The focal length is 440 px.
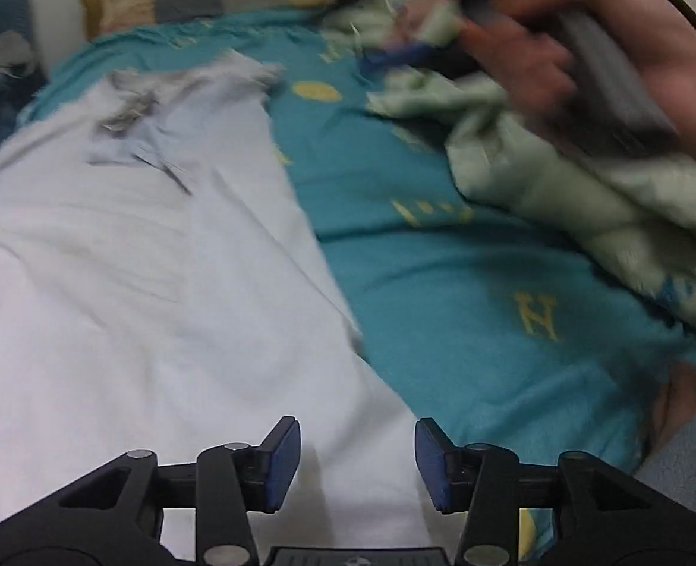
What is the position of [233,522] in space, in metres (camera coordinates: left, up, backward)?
(0.020, -0.041, -0.067)

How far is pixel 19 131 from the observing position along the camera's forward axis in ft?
1.473

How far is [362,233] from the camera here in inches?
14.48

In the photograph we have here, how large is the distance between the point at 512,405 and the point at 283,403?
13.8 cm

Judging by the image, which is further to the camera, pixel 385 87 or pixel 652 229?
pixel 385 87

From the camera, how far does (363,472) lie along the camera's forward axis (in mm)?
207

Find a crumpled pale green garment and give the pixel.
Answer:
(580, 187)

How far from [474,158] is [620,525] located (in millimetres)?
441

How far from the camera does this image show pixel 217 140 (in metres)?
0.425

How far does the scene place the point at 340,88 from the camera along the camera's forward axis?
0.618m

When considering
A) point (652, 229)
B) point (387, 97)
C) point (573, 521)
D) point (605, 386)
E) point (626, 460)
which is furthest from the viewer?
point (387, 97)

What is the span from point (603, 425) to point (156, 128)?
20.04 inches

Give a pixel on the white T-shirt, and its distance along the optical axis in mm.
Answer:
[129, 288], 280 mm

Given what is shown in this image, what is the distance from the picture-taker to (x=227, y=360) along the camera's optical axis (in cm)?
25.0

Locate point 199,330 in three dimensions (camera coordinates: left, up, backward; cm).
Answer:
(9.2, -2.8, -26.2)

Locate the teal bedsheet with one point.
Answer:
(474,288)

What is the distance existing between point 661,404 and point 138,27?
1112mm

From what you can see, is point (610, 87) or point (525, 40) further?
point (525, 40)

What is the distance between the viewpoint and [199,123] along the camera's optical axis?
44.8 cm

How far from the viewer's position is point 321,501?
0.644ft
